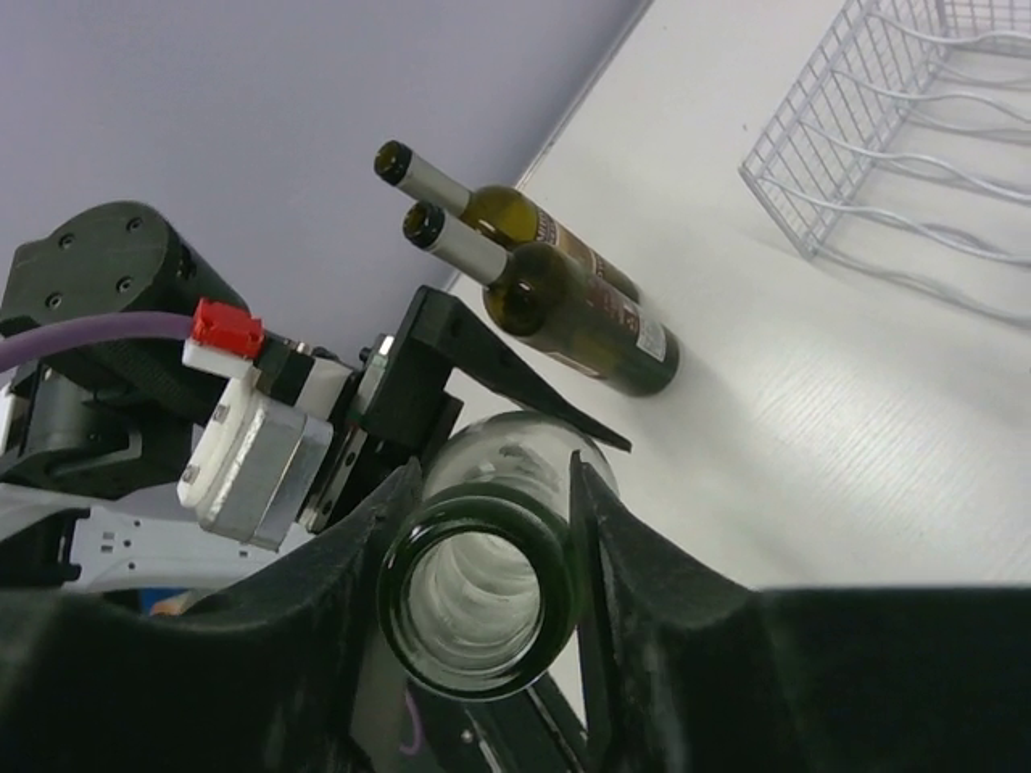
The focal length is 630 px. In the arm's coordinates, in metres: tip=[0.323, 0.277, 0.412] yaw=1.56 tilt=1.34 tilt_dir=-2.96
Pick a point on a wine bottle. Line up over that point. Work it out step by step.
Wine bottle: at (495, 210)
Spot straight below the gripper: (870, 589)
Error right in the picture ≈ -0.161 m
Error up in the picture ≈ 0.272 m
Picture right, in the arm's axes = (cos(yaw), sin(yaw)) = (cos(1.56), sin(1.56)) = (0.011, 1.000)
Picture up, in the arm's axes = (-sin(yaw), cos(yaw)) = (-1.000, 0.011)
Move = error right × picture right + error up × picture up = -0.161 × (0.011, 1.000) + 0.272 × (-1.000, 0.011) = (-0.274, -0.158) m
Goal = tip + move = (0.323, 0.277) + (-0.274, -0.158) = (0.049, 0.119) m
Distance to move = √((-0.274)² + (-0.158)²) = 0.316 m
Lined up already (within 0.02 m)? 0.316 ≥ 0.02, so no
